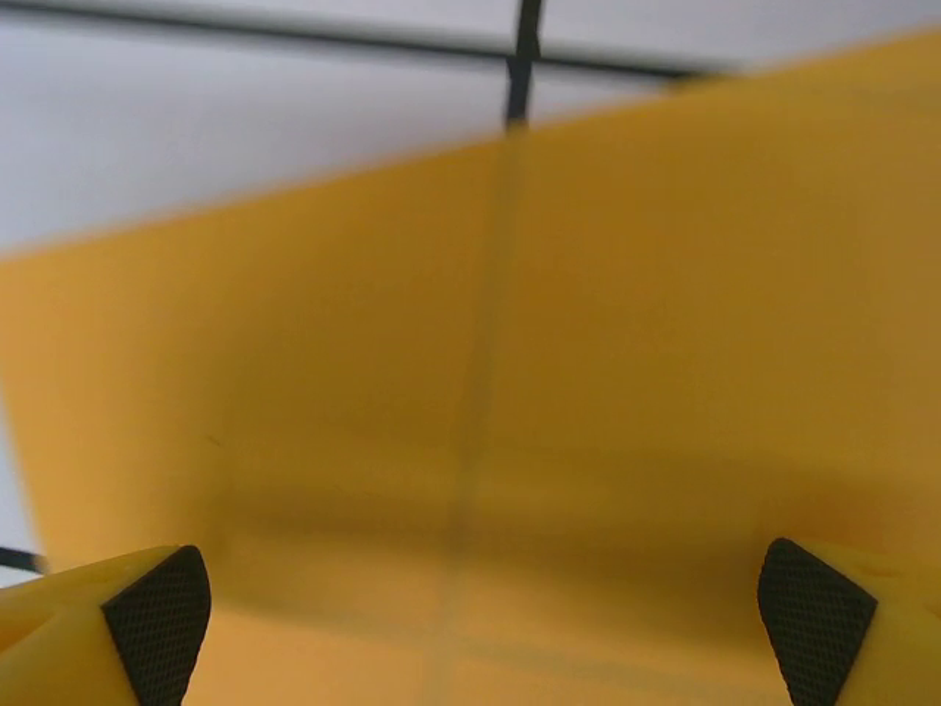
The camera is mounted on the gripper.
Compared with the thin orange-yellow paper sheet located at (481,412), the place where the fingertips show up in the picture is lower.
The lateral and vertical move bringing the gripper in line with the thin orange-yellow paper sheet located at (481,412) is 0.0 cm to the left and 2.0 cm up.
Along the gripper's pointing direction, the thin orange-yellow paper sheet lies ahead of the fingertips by 1.7 cm.
